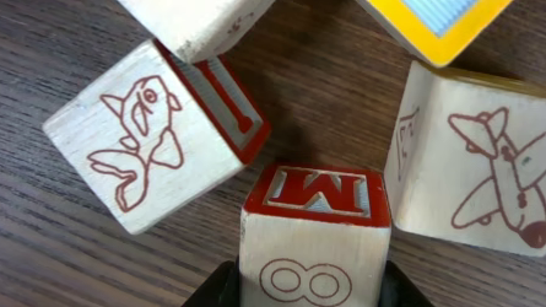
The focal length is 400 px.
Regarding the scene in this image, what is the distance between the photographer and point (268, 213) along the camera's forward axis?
83mm

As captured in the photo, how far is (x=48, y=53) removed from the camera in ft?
0.357

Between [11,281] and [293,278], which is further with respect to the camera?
[11,281]

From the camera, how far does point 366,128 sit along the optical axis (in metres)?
0.100

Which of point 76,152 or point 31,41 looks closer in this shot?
point 76,152

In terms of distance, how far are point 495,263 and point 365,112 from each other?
0.186 ft

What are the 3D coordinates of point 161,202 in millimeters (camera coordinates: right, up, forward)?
(-22, -10, 82)

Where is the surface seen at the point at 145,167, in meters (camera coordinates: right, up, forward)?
(-0.025, -0.003, 0.080)

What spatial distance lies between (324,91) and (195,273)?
0.068 meters

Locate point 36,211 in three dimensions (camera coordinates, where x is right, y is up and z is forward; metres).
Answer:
(-0.071, -0.017, 0.128)

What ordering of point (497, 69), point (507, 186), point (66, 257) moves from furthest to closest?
point (66, 257) > point (497, 69) > point (507, 186)

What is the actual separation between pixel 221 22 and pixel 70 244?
9.5 cm

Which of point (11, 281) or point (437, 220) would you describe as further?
point (11, 281)

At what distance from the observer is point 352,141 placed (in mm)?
102

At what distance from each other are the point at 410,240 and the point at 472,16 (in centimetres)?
6.7

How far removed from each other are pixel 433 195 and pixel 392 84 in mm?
34

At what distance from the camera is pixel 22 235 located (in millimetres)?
132

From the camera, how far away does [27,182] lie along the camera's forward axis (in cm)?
12.4

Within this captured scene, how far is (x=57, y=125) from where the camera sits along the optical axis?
0.262 ft

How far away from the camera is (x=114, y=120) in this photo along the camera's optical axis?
78 millimetres

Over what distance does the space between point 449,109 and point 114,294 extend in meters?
0.117

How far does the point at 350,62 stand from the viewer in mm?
95

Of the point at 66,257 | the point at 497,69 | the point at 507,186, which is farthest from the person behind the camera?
the point at 66,257
